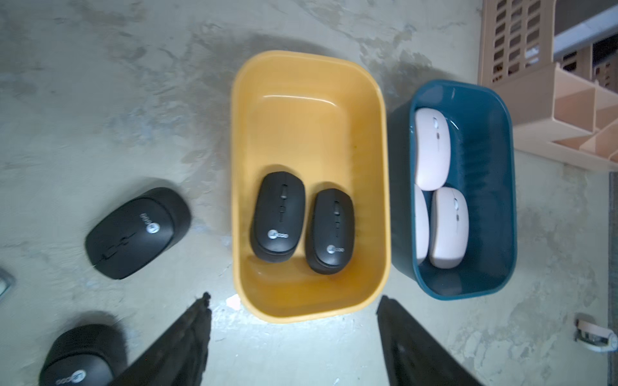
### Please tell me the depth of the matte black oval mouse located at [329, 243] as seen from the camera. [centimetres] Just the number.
24.9

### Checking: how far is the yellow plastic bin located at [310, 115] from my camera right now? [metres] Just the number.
0.278

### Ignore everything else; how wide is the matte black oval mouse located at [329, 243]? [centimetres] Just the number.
5.7

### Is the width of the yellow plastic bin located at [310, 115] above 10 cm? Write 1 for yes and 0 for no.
1

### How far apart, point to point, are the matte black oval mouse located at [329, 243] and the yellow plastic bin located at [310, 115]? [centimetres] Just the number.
15.1

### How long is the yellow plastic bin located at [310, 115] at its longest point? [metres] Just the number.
0.244

